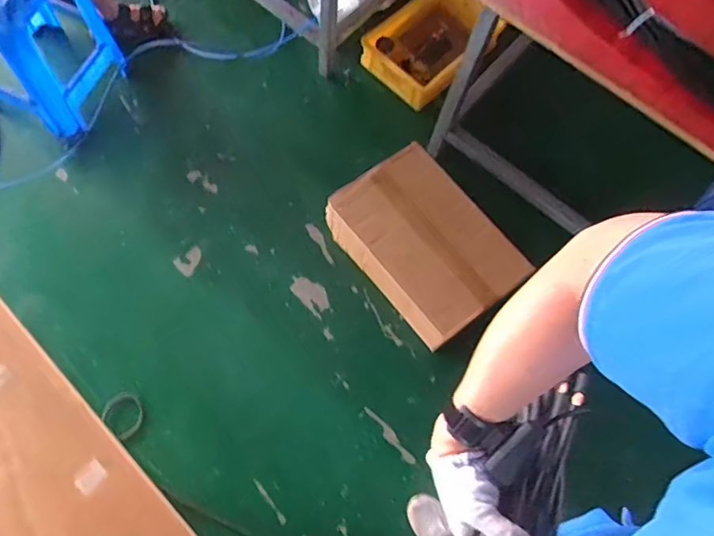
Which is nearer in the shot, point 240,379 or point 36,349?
point 36,349

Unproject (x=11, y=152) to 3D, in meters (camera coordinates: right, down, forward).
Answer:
(-1.139, -0.381, 1.656)

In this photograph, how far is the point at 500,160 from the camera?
1.603 m

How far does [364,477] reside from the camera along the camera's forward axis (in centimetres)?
141.7

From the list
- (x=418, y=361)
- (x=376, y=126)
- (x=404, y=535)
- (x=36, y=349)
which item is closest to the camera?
(x=36, y=349)

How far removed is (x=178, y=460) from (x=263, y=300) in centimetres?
52.3

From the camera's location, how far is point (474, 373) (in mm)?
522

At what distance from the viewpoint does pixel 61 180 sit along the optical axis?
65.54 inches

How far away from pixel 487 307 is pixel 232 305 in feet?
2.473

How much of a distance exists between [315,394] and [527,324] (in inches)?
43.54

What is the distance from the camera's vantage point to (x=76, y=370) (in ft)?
4.917

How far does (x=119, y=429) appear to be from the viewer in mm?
1388

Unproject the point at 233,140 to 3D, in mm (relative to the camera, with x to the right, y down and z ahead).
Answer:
(-442, -452, 1852)

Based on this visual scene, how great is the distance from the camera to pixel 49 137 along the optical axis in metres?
1.712

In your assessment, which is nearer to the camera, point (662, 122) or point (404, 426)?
point (662, 122)

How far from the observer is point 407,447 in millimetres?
1447

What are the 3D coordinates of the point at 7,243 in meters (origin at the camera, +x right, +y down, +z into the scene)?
(-1.060, -0.073, 1.506)

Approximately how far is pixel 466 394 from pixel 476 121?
1203 mm

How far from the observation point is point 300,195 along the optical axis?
167.9 centimetres

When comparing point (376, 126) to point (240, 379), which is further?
point (376, 126)

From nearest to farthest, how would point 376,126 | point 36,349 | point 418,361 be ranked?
point 36,349, point 418,361, point 376,126

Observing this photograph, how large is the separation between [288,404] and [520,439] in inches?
41.05

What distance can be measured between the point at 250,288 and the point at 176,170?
0.492 meters
